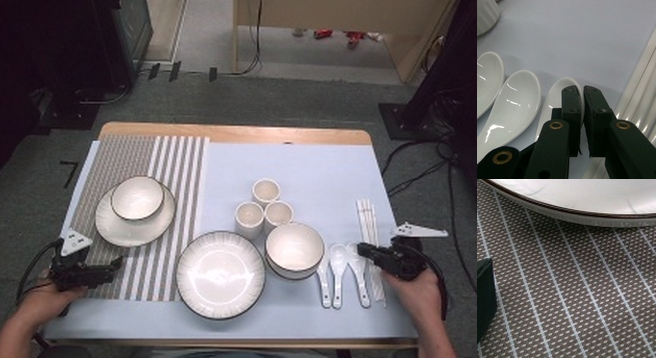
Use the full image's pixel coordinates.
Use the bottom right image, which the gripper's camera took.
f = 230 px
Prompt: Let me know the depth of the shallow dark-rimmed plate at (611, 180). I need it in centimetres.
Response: Around 12.2 centimetres.

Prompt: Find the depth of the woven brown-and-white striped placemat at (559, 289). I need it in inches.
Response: Maybe 4.0 inches.

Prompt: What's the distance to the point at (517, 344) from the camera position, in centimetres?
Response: The camera is 9.3 centimetres from the point at (517, 344).

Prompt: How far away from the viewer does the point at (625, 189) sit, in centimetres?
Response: About 11.8 centimetres.

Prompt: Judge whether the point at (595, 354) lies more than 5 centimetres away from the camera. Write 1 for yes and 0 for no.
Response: 1

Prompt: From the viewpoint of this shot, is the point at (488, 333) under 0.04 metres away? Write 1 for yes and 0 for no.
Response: 0

